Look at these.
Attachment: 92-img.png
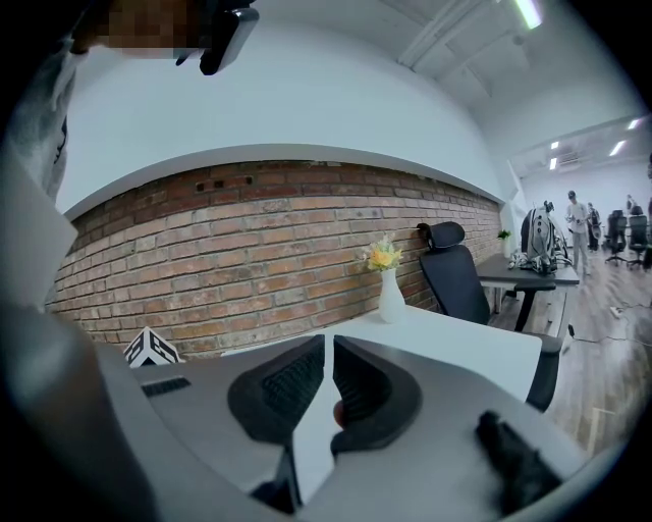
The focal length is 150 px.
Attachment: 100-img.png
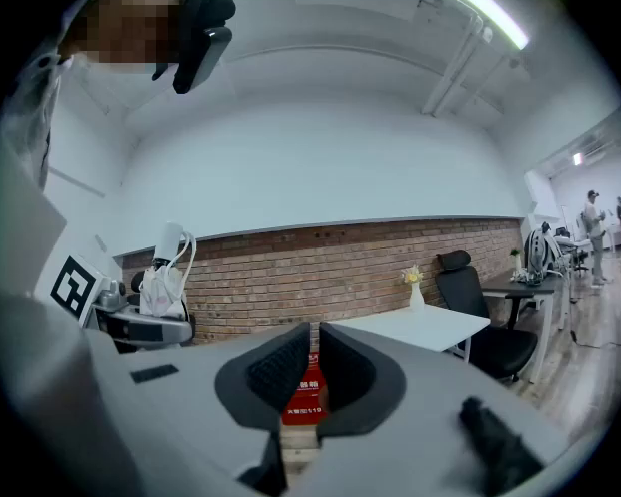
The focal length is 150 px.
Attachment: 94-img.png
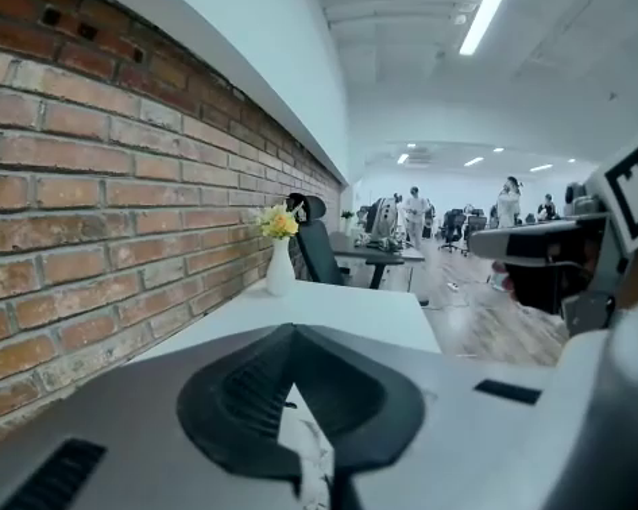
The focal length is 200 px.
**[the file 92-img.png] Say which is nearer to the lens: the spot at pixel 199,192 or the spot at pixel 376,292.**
the spot at pixel 199,192

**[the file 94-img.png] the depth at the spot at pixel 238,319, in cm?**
~54.6 cm

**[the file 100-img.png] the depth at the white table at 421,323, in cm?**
~70.1 cm

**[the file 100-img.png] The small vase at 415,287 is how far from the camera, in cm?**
~92.1 cm

